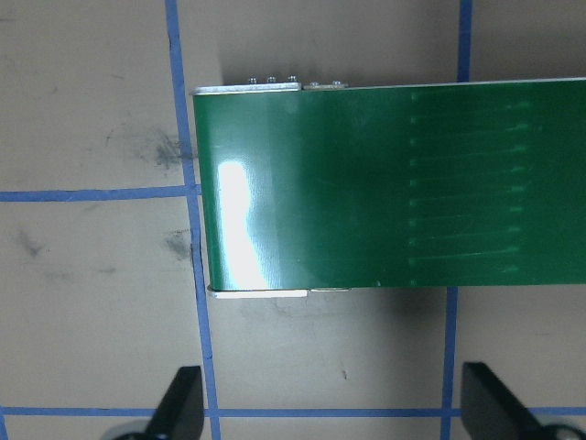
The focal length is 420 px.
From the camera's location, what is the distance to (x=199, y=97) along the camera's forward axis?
306 mm

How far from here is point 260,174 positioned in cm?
32.0

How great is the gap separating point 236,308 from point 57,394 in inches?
8.88

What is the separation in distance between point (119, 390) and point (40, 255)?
0.536ft

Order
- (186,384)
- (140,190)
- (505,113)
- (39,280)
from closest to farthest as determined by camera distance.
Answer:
(186,384) → (505,113) → (140,190) → (39,280)

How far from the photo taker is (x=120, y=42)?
1.206 feet

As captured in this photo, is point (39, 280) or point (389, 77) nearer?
point (389, 77)

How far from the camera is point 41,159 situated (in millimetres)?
396

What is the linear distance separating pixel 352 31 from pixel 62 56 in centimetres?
25.4

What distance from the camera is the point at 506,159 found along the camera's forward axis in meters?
0.311

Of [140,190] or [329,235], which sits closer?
[329,235]

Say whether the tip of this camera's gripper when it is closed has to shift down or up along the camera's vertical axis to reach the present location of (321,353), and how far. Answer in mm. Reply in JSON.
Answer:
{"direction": "down", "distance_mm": 76}

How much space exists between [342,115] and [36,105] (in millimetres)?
283

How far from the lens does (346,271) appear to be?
33.4 cm

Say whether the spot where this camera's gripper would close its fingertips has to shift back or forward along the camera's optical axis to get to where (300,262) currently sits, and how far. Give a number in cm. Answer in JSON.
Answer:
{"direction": "forward", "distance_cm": 17.3}

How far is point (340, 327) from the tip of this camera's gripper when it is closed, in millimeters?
264

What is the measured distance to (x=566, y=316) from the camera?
1.320ft

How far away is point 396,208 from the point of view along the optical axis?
322 millimetres

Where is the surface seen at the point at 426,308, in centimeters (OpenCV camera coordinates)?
(12.4, 8.6, 40.8)

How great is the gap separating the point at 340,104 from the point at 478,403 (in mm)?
223

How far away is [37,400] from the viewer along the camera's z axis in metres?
0.458

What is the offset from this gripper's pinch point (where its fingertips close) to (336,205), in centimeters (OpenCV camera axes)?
(1.8, -6.9, 16.3)

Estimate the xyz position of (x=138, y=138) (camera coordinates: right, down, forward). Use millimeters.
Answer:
(-144, -73, 386)

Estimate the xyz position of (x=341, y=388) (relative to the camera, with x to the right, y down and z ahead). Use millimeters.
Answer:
(46, 173, 434)

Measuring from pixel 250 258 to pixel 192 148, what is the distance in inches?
4.84

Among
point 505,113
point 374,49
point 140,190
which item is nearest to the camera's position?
point 505,113

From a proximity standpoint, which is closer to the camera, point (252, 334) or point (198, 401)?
point (198, 401)
